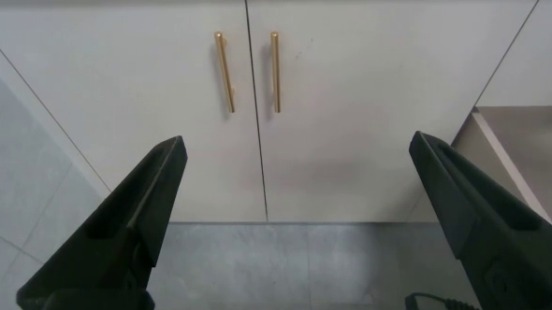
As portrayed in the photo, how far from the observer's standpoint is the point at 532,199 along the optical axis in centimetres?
46.1

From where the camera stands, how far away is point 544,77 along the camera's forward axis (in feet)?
1.677

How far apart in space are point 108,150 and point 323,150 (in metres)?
0.450

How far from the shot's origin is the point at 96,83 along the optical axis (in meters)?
0.513

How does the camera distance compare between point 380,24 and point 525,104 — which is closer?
point 380,24

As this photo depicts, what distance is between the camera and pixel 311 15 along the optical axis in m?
0.426

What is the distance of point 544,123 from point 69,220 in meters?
1.012

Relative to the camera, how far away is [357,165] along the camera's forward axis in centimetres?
68.6

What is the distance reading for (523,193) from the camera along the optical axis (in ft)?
1.540

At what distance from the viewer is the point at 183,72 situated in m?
0.497

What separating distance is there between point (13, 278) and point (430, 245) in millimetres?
1019

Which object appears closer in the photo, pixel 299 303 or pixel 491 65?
pixel 491 65

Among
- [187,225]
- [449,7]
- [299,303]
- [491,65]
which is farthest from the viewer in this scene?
[187,225]

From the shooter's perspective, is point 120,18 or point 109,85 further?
point 109,85

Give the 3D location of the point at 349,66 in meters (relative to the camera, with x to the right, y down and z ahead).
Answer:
(0.117, -0.142, 0.491)

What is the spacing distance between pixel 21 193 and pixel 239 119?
417 mm

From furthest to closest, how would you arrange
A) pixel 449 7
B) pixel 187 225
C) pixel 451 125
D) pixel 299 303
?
pixel 187 225 → pixel 299 303 → pixel 451 125 → pixel 449 7

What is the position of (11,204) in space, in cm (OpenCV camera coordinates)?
(-46.5, 8.8, 53.4)

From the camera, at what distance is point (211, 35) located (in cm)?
44.8

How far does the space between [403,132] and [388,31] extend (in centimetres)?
22.7

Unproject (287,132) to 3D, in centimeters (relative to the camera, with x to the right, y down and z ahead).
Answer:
(2.3, -4.5, 60.5)

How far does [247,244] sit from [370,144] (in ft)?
1.673

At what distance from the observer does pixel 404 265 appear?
2.915 feet
